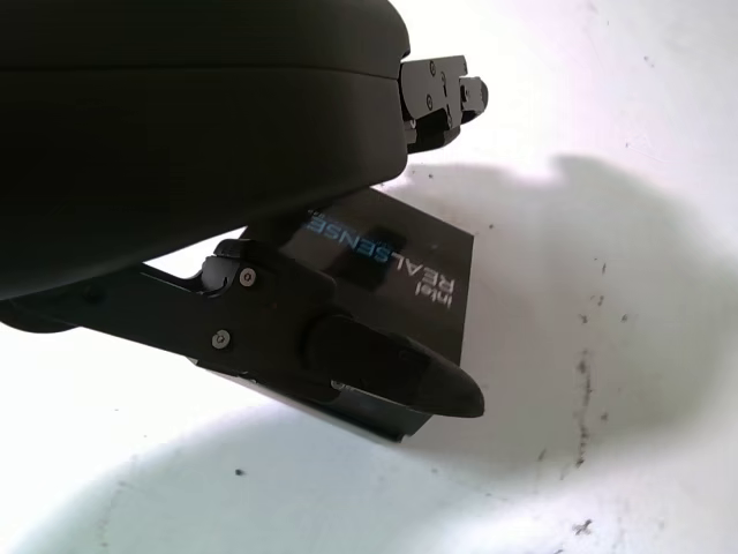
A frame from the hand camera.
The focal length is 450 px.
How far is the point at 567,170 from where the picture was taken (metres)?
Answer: Approx. 0.301 m
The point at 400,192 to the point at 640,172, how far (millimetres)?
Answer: Approx. 180 mm
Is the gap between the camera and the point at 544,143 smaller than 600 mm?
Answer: Yes
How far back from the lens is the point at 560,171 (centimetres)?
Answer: Approx. 29.9 cm
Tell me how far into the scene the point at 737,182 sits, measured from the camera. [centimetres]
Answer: Approx. 33.0 cm
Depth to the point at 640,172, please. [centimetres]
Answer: Approx. 31.4 cm
